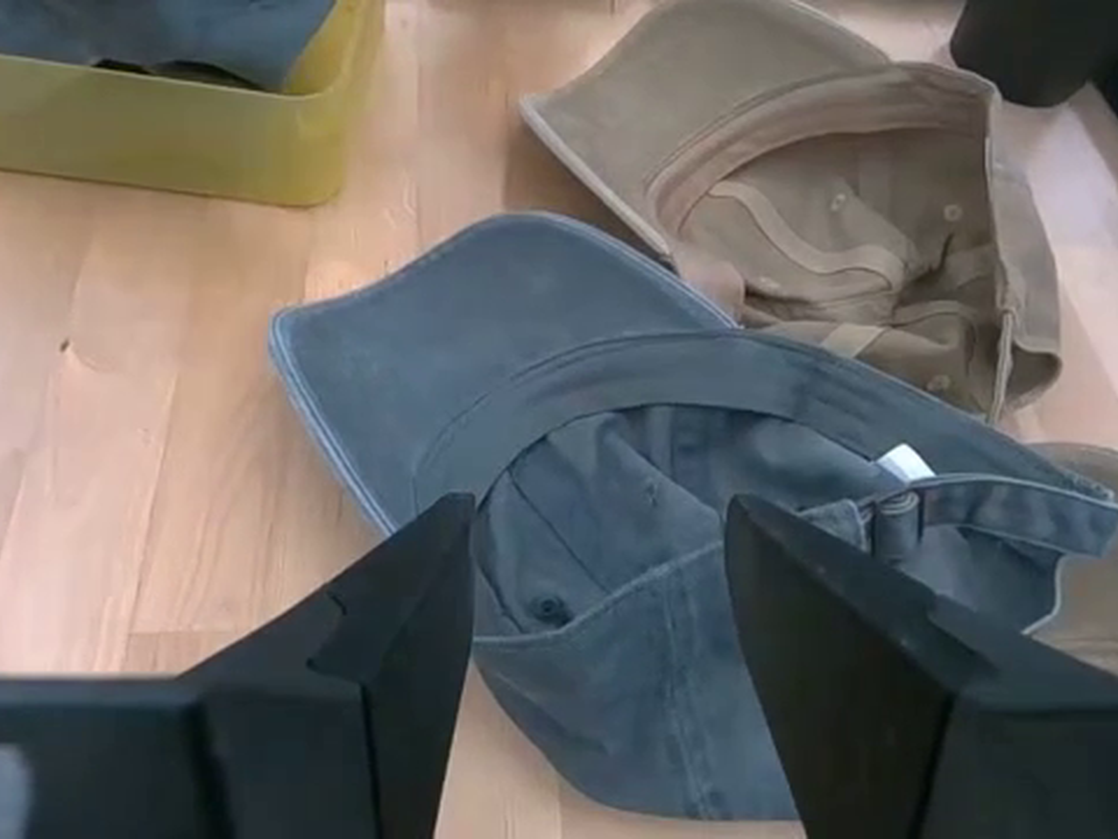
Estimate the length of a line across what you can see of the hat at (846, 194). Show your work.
Real size: about 24.5 cm
Endpoints: (572, 83), (1056, 279)
Apparent size = sqrt((1056 - 572)^2 + (279 - 83)^2) = 522 px
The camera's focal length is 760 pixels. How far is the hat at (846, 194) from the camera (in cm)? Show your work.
Distance from the camera = focal length * real size / apparent size = 760 * 24.5 / 522 = 35.7 cm
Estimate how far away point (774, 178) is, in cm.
38.3
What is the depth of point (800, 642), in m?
0.081
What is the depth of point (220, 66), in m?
0.299
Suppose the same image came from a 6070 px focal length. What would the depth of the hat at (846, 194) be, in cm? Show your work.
Distance from the camera = focal length * real size / apparent size = 6070 * 24.5 / 522 = 284.9 cm
